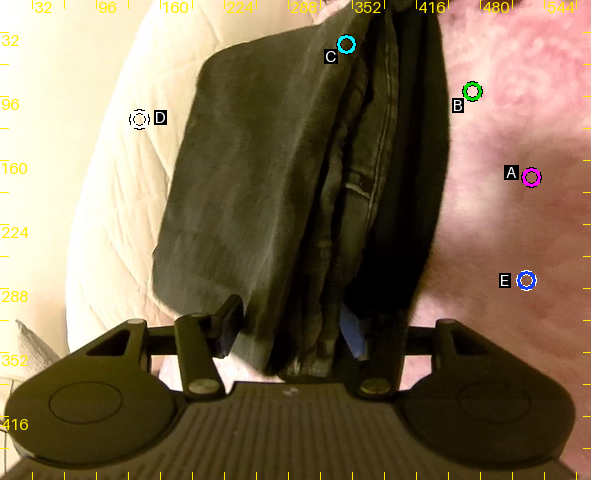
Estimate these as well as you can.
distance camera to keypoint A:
4.1 inches.
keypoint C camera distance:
5.2 inches.
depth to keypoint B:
5.2 inches.
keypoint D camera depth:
15.3 inches.
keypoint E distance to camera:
4.0 inches.
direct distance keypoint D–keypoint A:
19.4 inches.
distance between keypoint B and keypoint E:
4.4 inches.
